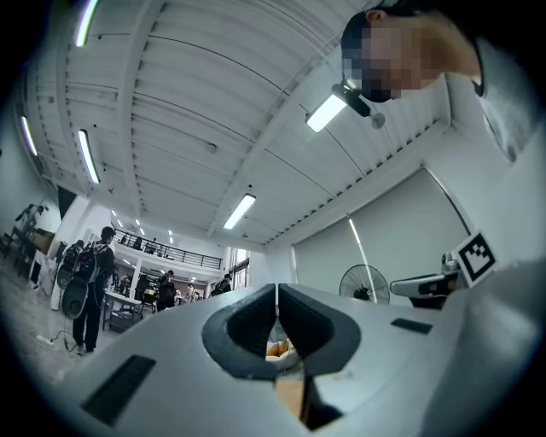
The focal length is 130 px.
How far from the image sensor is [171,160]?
5.152 ft

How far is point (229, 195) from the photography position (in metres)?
2.161

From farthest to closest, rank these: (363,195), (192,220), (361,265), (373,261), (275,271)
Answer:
(275,271) → (192,220) → (363,195) → (373,261) → (361,265)

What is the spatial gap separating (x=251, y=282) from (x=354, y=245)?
12.346 ft

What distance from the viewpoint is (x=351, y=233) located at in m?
2.363

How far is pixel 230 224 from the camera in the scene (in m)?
2.531

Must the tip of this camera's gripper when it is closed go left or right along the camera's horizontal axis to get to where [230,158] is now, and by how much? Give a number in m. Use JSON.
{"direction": "left", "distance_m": 0.670}

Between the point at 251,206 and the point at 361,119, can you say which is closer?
the point at 361,119

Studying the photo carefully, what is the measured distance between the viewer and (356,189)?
217.7cm

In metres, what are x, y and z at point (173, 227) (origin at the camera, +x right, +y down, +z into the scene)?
(-2.674, 0.228, 2.822)

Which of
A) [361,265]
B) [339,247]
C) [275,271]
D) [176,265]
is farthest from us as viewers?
[176,265]

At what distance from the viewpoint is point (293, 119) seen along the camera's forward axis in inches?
52.55

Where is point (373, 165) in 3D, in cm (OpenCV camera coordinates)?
(172.8, -95.7, 186.4)

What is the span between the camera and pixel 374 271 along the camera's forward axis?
1300mm

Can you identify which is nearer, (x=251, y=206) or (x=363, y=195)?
(x=363, y=195)

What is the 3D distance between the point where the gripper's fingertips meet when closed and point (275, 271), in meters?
3.767

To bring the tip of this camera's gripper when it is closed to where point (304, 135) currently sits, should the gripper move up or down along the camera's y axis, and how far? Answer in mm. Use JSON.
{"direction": "up", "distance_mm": 1159}

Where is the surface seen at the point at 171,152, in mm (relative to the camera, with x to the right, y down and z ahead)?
(-1552, -992, 1472)

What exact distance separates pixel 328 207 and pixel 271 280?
101.77 inches

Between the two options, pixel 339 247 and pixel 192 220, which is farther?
pixel 192 220

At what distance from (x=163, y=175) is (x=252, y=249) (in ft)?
10.115

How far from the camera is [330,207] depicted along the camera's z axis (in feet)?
8.438

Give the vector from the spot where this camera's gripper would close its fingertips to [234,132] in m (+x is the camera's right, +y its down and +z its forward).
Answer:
(-0.543, -1.154, 1.304)

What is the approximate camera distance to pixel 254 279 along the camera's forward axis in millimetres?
4279

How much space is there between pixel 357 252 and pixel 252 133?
263.4 centimetres

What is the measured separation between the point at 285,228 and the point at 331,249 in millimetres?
1336

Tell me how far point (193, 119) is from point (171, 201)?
6.239 feet
